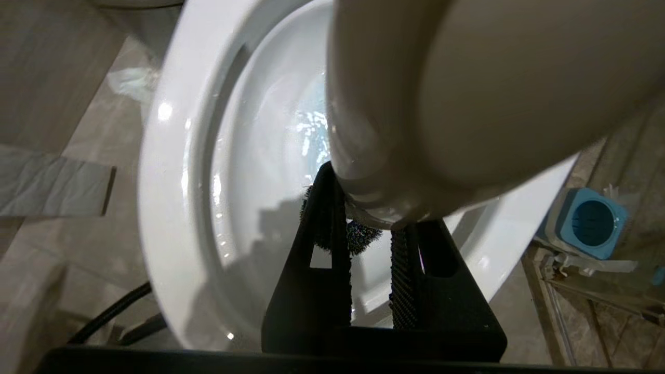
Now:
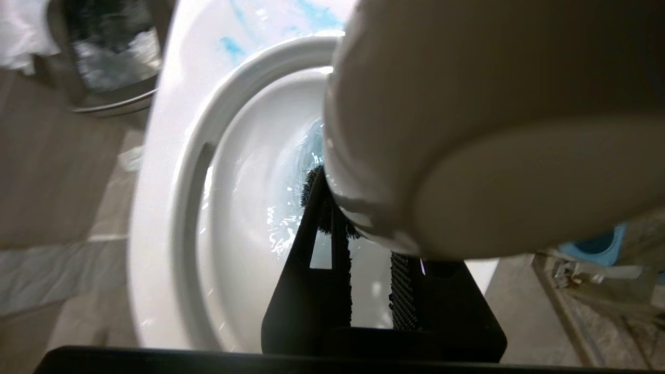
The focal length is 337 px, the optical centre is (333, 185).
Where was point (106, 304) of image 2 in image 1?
[70, 235]
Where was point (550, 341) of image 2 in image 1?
[526, 330]
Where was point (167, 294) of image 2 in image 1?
[180, 198]
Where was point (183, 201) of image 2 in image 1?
[211, 99]
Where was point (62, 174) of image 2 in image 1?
[41, 78]
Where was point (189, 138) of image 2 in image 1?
[232, 25]
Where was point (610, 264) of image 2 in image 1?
[605, 258]
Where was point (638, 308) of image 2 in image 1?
[628, 300]
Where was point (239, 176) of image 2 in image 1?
[264, 98]
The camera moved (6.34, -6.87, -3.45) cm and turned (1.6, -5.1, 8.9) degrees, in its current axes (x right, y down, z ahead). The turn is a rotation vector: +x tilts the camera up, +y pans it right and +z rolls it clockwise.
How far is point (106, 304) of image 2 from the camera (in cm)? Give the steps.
Same point in image 1: (70, 235)
Lens distortion: small
With the camera's turn undone = (70, 235) rotated by (-1.6, 5.1, -8.9) degrees = (125, 277)
Shift in y = 277 - 304 = -27 px
Pixels from centre = 277 - 185 = 92 px
Depth = (focal length × move down - pixels from centre × move ahead) / shift = (337 × (-6.87) - 92 × (-3.45)) / (-27) = (-2315.19 - (-317.4)) / (-27) = -1997.79 / (-27) = 74.0 cm
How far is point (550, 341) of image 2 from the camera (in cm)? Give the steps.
Same point in image 1: (526, 330)
Lens distortion: small
With the camera's turn undone = (526, 330) rotated by (-1.6, 5.1, -8.9) degrees = (594, 314)
Shift in x = 594 - 550 = 44 px
Pixels from centre = 594 - 333 = 261 px
Depth = (focal length × move right - pixels from centre × move ahead) / shift = (337 × 6.34 - 261 × (-3.45)) / 44 = (2136.58 - (-900.45)) / 44 = 3037.03 / 44 = 69.0 cm
